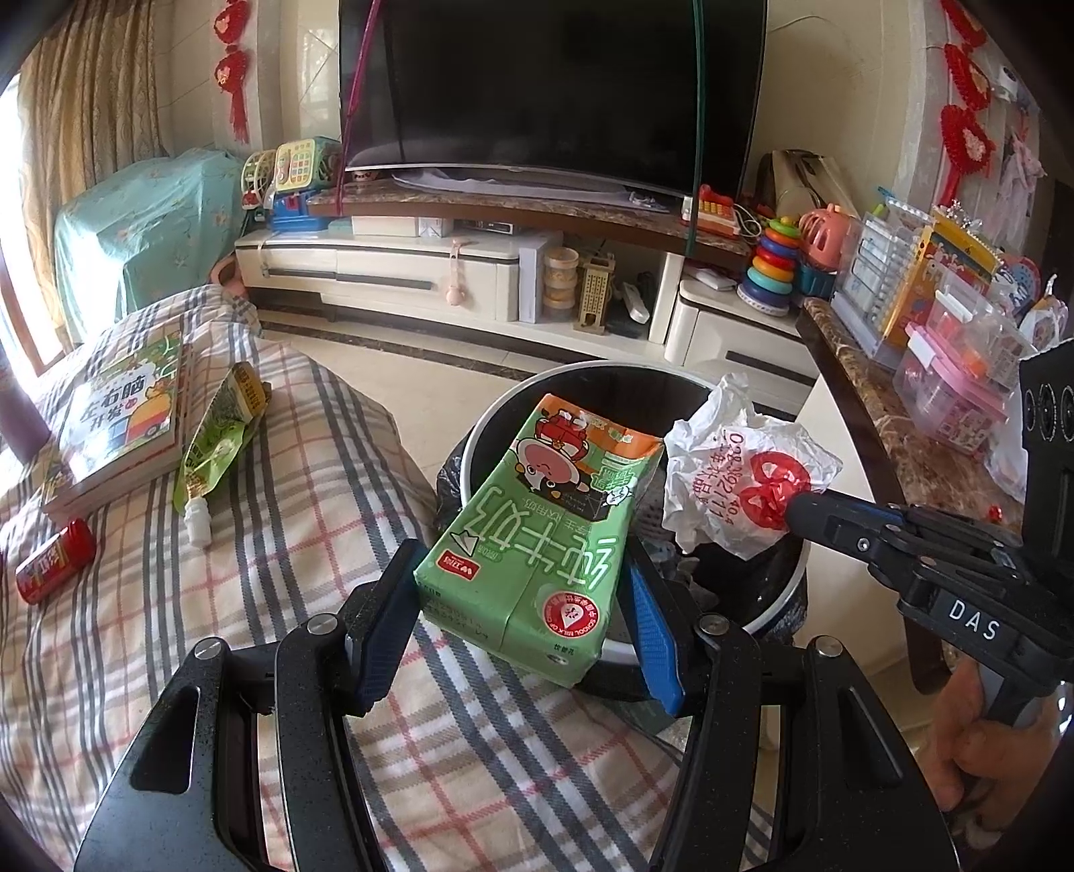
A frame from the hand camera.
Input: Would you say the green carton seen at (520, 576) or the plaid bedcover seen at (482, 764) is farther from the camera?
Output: As for the green carton seen at (520, 576) and the plaid bedcover seen at (482, 764), the farther away is the plaid bedcover.
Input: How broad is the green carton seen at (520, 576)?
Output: A grasp on the green carton seen at (520, 576) requires a jaw opening of about 4.4cm.
